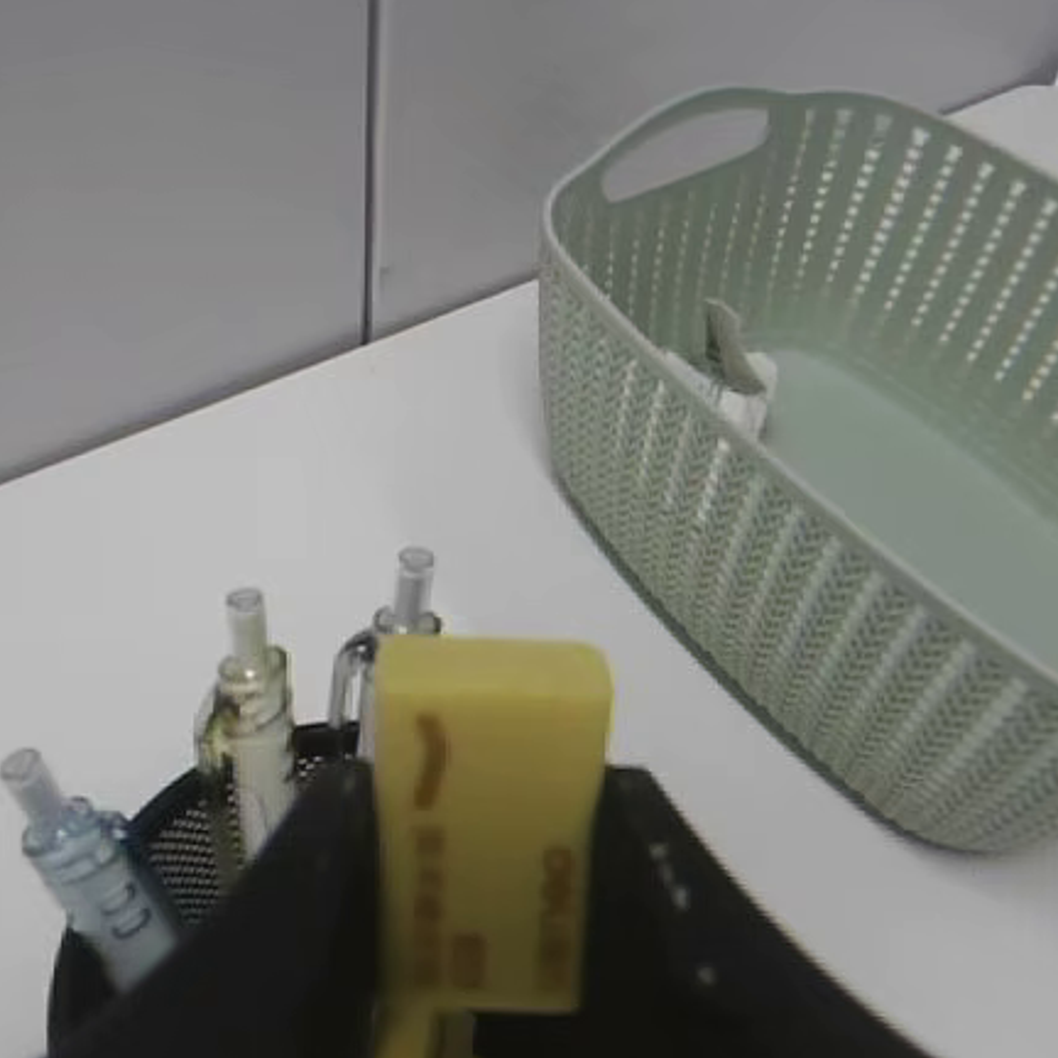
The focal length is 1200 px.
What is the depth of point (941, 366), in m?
0.394
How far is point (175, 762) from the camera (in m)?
0.302
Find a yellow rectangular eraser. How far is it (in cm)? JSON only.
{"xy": [493, 728], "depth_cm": 10.3}
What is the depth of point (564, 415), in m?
0.338
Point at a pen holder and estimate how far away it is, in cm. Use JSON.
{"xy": [172, 831], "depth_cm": 18.8}
